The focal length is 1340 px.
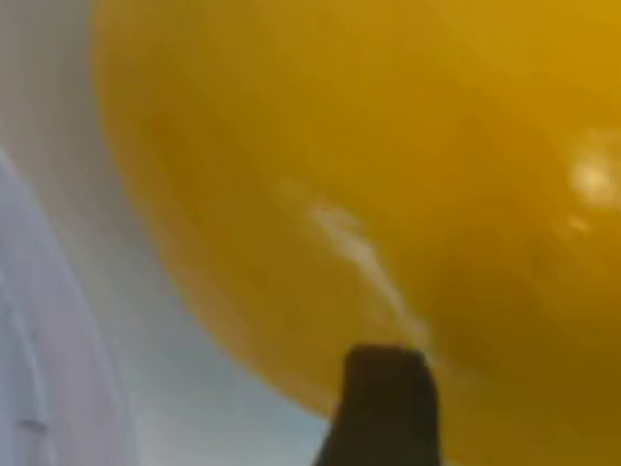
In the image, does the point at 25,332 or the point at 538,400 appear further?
the point at 25,332

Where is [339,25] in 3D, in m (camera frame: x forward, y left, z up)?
(0.139, -0.003, 0.022)

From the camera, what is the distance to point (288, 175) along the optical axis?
141 millimetres

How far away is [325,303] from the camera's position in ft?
0.475

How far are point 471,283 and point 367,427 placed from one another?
0.043 m

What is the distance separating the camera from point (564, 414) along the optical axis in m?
0.141

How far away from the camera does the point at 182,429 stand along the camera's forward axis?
0.639ft

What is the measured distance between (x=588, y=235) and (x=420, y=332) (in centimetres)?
2.0

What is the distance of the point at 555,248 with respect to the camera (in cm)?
13.5

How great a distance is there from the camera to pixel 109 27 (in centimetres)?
15.8

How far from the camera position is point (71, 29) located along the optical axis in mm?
184

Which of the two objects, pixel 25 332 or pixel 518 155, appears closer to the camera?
pixel 518 155

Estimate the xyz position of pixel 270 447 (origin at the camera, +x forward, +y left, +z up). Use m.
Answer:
(0.196, 0.006, -0.031)

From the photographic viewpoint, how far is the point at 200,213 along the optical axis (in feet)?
0.492

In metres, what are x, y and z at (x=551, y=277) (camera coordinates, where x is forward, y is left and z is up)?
(0.136, -0.024, -0.004)

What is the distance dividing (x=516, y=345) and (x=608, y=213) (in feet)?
0.055

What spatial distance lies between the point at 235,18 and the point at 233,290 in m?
0.031

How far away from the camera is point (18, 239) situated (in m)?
0.183
